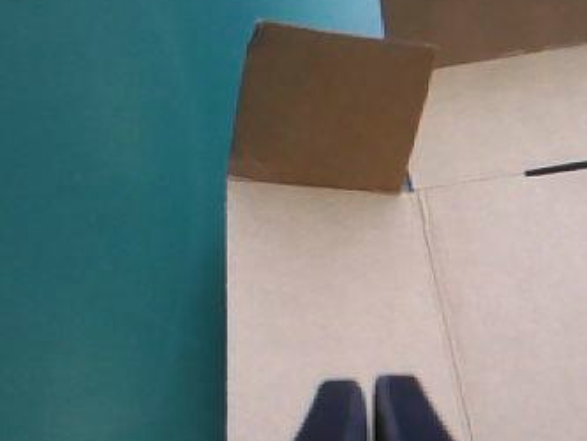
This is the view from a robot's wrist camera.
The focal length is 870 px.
Is it the surface at x=482, y=9 or the surface at x=138, y=0 that's closer to the camera?
[A] the surface at x=482, y=9
[B] the surface at x=138, y=0
Answer:
[A] the surface at x=482, y=9
I need to know: is the surface at x=205, y=350 over 0.8 m from the camera?
[A] No
[B] Yes
Answer:
[A] No
How far away from the viewer does the surface at x=210, y=186 sit?
[A] 2.111 m
[B] 1.014 m
[C] 4.394 m
[D] 0.487 m
Answer:
[D] 0.487 m
What's the depth of the surface at x=66, y=390 in this frame?
[A] 0.255 m
[B] 0.100 m
[C] 0.409 m
[D] 0.160 m
Answer:
[C] 0.409 m
Please report the distance between the lens and the surface at x=531, y=274.
[A] 2.901 m
[B] 0.784 m
[C] 1.508 m
[D] 0.408 m
Answer:
[D] 0.408 m
